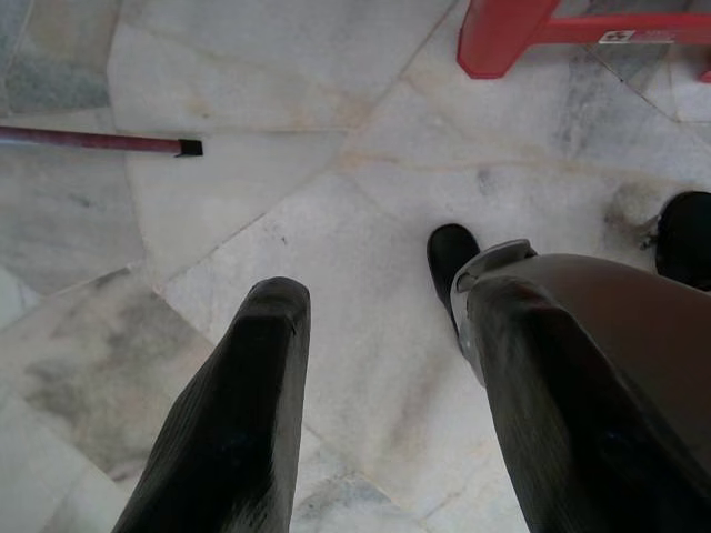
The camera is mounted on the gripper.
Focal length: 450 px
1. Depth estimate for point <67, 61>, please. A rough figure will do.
0.65 m.
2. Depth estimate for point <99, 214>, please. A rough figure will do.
0.67 m.
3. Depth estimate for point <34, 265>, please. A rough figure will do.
0.70 m.
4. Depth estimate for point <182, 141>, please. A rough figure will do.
0.63 m.
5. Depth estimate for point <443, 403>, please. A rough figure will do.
0.65 m.
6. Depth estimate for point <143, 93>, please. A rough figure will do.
0.64 m.
